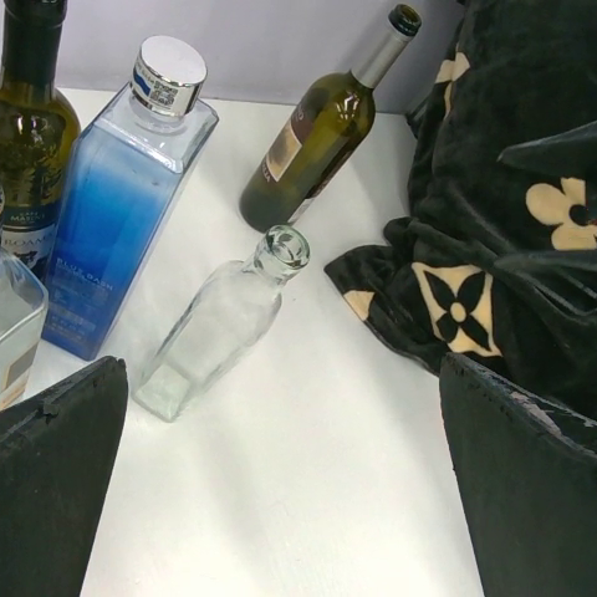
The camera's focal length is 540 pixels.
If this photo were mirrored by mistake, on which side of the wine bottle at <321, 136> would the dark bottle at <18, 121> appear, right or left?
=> Right
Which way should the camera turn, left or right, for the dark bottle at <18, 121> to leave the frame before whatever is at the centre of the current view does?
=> Right
